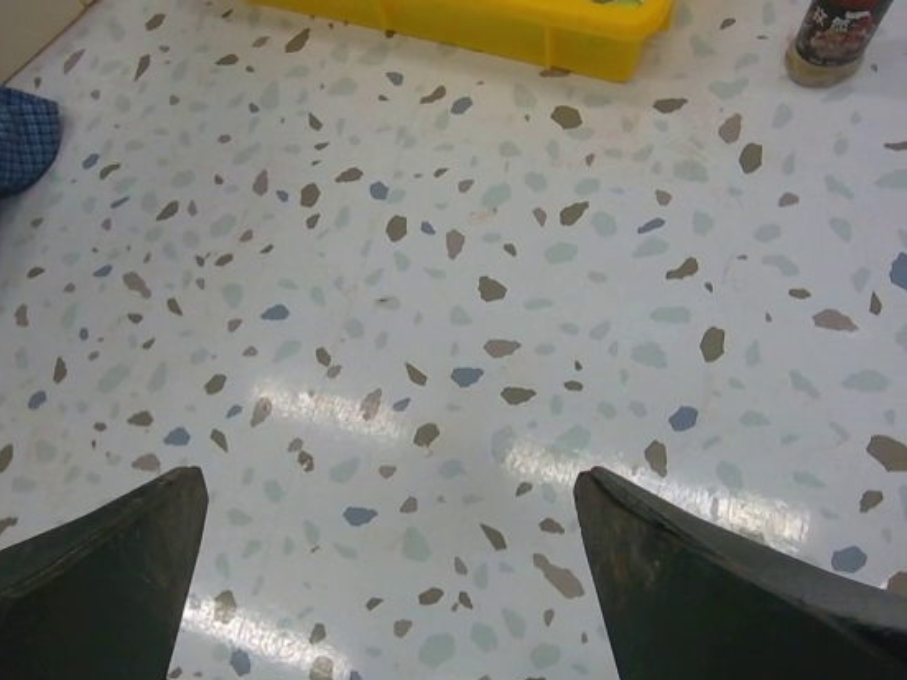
Is the gripper more to the left than the bottle at pixel <825, 53> is? Reply YES or NO. -> YES.
i need the depth for the bottle at pixel <825, 53> -> Approximately 35.7 cm.
